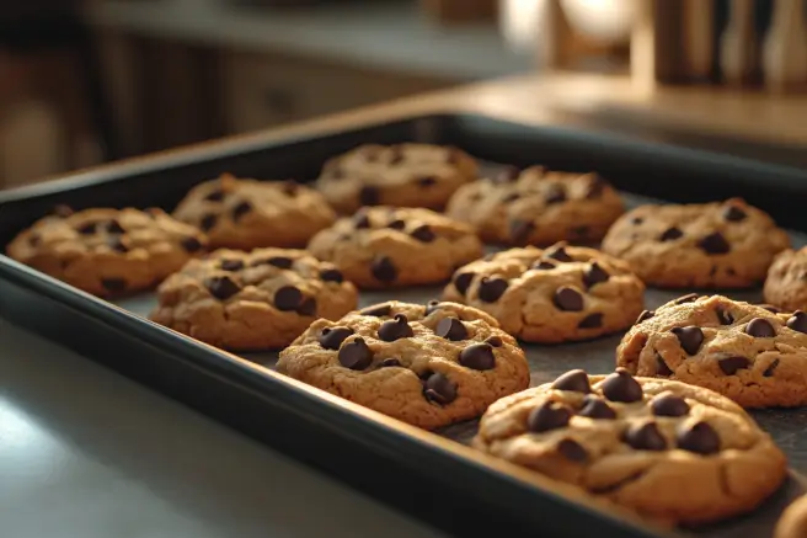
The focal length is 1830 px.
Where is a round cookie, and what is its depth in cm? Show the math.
Position in the image: (639, 443)
Endpoints: (484, 416), (784, 473)
Apparent span = sqrt((784 - 484)^2 + (473 - 416)^2) = 305 px
Physical span: about 7.8 cm
Depth = focal length * physical span / apparent span = 1830 * 7.8 / 305 = 46.8 cm
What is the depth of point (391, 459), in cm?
44.9
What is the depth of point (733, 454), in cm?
46.5
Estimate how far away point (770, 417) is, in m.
0.538
